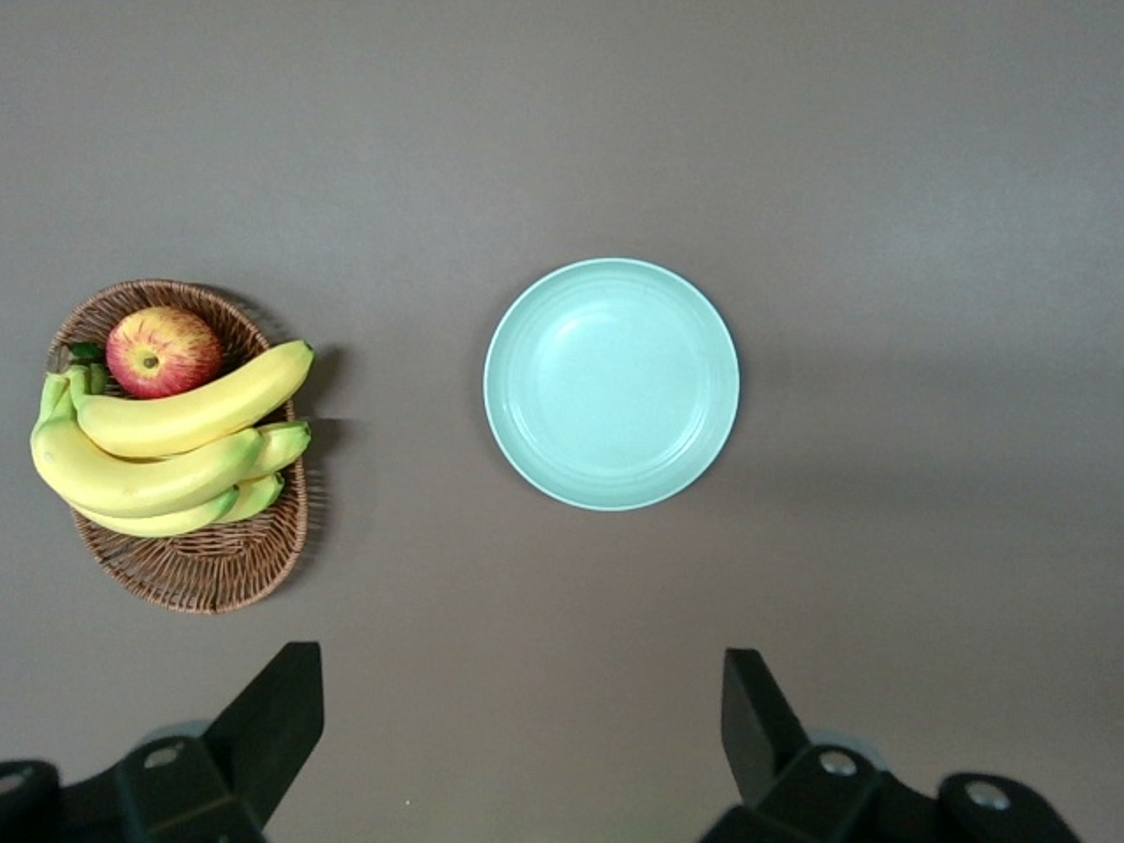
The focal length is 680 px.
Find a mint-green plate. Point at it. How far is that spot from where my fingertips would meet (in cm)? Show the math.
Where the fingertips would meet: pixel (524, 686), depth: about 16.4 cm
Mint-green plate: pixel (610, 367), depth: about 54.8 cm
Ahead = object depth - fingertip depth = 54.8 - 16.4 = 38.4 cm
Right of the fingertips: about 4.5 cm
Down from the fingertips: about -11.1 cm
Distance = sqrt(ahead^2 + right^2 + down^2) = sqrt(38.4^2 + 4.5^2 + (-11.1)^2) = 40.2 cm
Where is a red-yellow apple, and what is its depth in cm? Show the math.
Pixel: (162, 350)
Edges: (155, 308), (170, 395)
Size in pixels = sqrt((170 - 155)^2 + (395 - 308)^2) = 88 px
Real size: about 6.5 cm
Distance = focal length * real size / size in pixels = 680 * 6.5 / 88 = 50.2 cm
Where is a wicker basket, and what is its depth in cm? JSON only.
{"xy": [216, 569], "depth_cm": 59.1}
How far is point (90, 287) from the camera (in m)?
0.557
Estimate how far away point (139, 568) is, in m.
0.581
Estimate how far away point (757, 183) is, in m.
0.520
